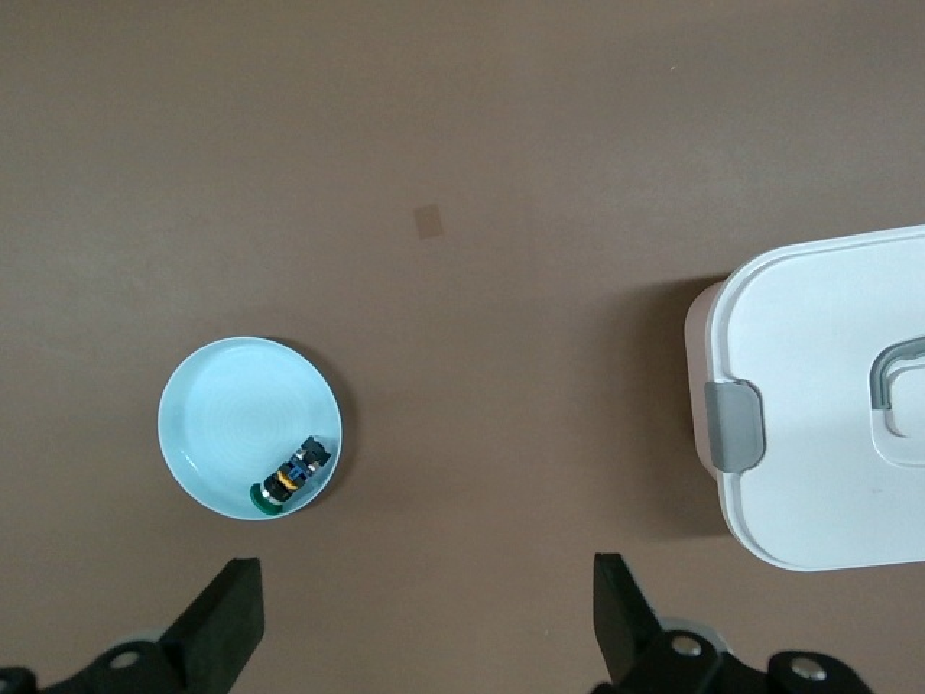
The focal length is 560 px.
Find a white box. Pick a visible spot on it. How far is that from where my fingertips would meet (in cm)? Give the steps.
Where the fingertips would meet: at (432, 565), depth: about 16.4 cm
White box: at (825, 405), depth: about 38.4 cm
Ahead = object depth - fingertip depth = 38.4 - 16.4 = 22.0 cm
Right of the fingertips: about 25.8 cm
Down from the fingertips: about -2.6 cm
Straight-line distance = sqrt(ahead^2 + right^2 + down^2) = sqrt(22.0^2 + 25.8^2 + (-2.6)^2) = 34.0 cm
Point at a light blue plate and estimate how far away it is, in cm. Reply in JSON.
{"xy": [231, 433], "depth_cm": 56.7}
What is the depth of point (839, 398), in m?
0.383
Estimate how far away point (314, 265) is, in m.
0.547
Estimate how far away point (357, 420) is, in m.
0.561
